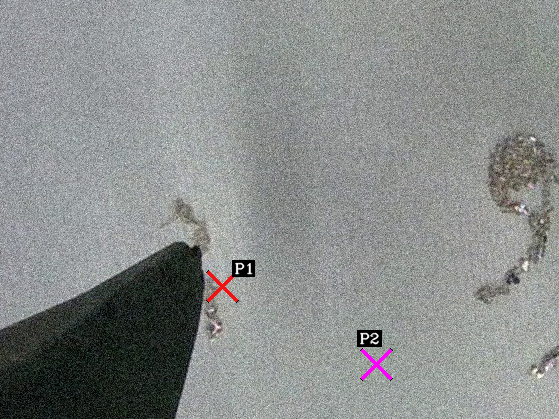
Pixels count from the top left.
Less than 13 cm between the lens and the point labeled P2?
No
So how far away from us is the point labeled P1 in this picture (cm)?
~30.1 cm
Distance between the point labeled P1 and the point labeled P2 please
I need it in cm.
~7.7 cm
